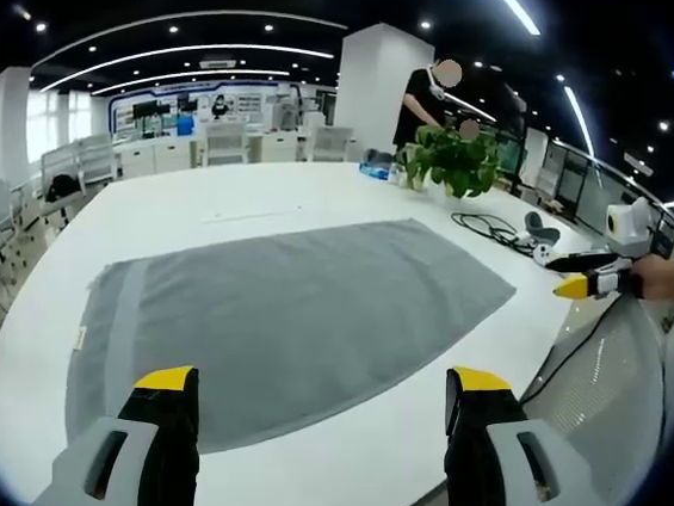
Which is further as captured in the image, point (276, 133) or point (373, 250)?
point (276, 133)

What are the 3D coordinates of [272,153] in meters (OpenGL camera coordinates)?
(-0.720, 1.119, -2.630)

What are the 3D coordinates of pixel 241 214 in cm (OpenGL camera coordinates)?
(-22.1, 9.0, -55.4)

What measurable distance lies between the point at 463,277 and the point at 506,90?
1.964 m

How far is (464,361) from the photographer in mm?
266

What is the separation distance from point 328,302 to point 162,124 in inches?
229.16

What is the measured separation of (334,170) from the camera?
108.6 cm

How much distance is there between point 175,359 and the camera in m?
0.214

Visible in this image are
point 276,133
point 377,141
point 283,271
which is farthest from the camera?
point 377,141

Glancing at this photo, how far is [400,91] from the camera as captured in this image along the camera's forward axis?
2927mm

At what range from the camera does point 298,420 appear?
7.43 inches

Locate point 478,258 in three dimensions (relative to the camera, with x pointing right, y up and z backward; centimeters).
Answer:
(32.6, -1.1, -51.8)

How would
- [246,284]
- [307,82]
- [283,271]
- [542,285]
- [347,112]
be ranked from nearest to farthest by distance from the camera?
[246,284], [283,271], [542,285], [347,112], [307,82]

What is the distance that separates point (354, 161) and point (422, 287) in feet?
9.653

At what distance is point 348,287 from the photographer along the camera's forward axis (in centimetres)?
37.1

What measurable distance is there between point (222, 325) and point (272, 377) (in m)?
0.095

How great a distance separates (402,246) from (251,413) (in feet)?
1.372

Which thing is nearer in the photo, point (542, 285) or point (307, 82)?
point (542, 285)

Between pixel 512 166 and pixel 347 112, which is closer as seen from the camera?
pixel 512 166

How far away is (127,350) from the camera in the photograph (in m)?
0.201

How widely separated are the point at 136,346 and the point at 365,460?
270 millimetres

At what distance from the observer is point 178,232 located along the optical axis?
0.449 m

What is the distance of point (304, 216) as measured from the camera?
581 mm
